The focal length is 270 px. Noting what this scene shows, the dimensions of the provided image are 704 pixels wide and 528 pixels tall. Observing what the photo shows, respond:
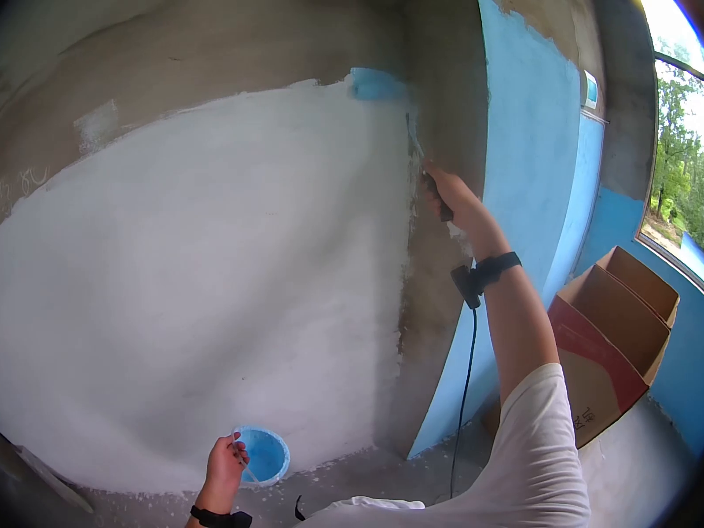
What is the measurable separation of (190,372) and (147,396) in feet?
0.692

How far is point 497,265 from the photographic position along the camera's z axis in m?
0.341

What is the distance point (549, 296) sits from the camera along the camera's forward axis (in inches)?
63.03

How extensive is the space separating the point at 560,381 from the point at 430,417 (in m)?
0.810

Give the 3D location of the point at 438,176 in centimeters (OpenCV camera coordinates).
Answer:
(14.0, -13.8, 40.3)

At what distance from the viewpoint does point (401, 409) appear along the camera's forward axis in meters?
1.044

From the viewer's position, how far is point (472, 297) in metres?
0.386

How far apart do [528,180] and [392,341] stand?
64.2cm

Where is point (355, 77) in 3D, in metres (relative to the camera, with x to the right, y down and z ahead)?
(0.011, -0.343, 0.417)

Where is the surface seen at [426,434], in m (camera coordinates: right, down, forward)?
(0.353, 0.799, 1.053)

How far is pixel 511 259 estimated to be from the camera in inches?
13.23

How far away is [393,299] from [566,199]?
1.998 ft

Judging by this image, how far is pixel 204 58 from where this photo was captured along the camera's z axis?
0.297 metres

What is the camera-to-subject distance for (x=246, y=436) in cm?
59.5

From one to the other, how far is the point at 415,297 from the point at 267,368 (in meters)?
0.457

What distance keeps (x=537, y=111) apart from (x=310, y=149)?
1.513ft

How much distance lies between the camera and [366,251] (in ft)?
2.110

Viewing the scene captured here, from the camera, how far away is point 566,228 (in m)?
1.264
